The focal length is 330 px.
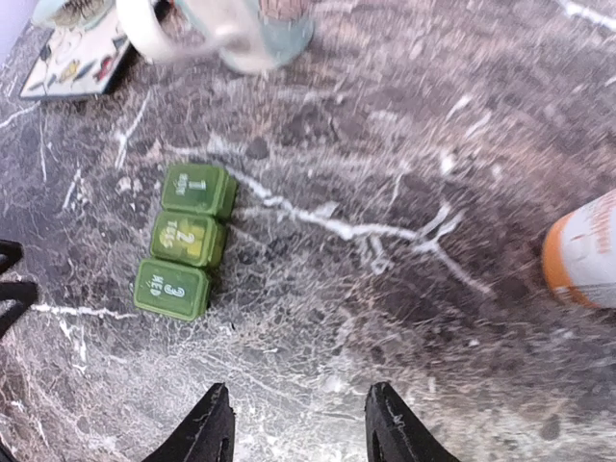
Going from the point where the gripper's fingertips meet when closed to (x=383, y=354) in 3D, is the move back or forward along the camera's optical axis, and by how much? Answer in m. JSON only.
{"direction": "forward", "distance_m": 0.067}

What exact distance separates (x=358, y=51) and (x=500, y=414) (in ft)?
0.79

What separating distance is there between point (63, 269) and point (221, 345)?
0.16 meters

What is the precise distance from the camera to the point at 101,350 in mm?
204

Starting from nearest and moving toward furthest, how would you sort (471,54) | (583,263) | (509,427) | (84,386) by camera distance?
(583,263), (509,427), (471,54), (84,386)

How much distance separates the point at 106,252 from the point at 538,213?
28.8 cm

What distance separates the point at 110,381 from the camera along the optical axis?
0.20 metres

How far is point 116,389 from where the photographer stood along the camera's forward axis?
7.67 inches

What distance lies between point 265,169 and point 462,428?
18.9 centimetres

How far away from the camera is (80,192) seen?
0.782 ft

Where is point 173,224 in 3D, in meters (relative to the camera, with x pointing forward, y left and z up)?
(0.178, 0.071, 0.004)

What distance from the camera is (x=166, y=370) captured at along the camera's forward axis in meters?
0.19

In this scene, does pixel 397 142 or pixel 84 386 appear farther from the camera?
pixel 84 386

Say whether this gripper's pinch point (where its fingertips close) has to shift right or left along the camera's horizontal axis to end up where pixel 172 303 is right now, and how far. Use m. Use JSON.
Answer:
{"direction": "left", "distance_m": 0.067}

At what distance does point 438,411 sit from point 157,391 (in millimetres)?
173

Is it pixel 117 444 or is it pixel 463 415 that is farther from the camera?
pixel 117 444

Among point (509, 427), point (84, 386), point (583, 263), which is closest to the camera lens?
point (583, 263)

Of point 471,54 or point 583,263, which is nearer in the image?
point 583,263

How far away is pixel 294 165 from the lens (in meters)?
0.19

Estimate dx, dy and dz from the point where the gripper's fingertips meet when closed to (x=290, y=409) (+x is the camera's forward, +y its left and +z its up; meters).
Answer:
(0.073, 0.005, -0.047)

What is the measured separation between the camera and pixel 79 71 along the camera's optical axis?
0.27 meters

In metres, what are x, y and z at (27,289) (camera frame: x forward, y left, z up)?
(0.170, 0.186, -0.039)

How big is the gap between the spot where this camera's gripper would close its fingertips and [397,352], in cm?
8.4

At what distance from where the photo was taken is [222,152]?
20.8cm

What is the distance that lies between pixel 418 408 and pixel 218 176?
166mm

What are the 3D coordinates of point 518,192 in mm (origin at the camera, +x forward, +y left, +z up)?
(158, -124, 22)

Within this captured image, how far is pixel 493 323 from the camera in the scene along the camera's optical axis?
0.15 metres
